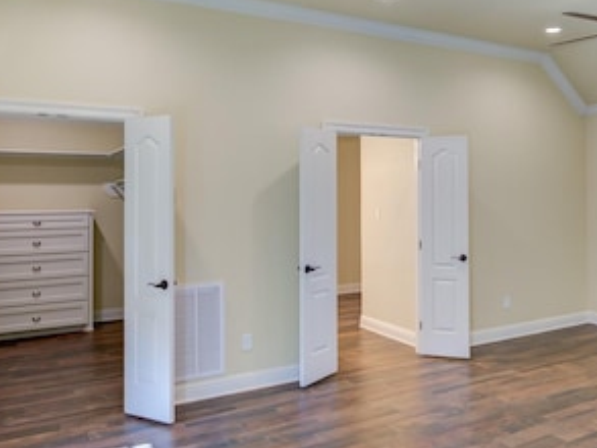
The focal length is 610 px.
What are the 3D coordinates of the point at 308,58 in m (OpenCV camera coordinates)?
(0.11, -1.45, 5.33)

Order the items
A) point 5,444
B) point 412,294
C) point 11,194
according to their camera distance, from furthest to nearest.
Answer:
point 11,194
point 412,294
point 5,444

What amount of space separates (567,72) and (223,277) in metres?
4.36

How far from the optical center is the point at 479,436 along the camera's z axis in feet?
12.8

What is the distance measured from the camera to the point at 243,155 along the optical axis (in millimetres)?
5142

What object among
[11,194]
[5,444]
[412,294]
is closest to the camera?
[5,444]

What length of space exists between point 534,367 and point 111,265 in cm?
535

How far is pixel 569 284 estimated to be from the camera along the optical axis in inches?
264

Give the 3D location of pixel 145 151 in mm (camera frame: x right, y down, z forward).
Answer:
(-1029, -524, 4615)

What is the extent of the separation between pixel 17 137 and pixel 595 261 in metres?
6.84

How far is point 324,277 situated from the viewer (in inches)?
208

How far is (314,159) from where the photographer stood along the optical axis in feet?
16.8

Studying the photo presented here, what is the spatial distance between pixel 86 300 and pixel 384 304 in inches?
136

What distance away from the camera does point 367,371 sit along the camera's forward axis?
5528 mm

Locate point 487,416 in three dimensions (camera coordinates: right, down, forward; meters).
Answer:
(1.36, 1.37, 4.24)

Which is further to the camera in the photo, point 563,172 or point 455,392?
point 563,172

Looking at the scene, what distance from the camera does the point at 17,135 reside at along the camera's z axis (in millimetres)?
7719

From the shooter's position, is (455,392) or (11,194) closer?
(455,392)

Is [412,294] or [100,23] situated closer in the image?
[100,23]

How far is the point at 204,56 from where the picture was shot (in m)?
5.00

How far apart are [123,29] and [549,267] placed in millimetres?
4872

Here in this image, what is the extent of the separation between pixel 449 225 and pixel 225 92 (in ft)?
7.89

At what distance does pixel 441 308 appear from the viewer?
584 centimetres
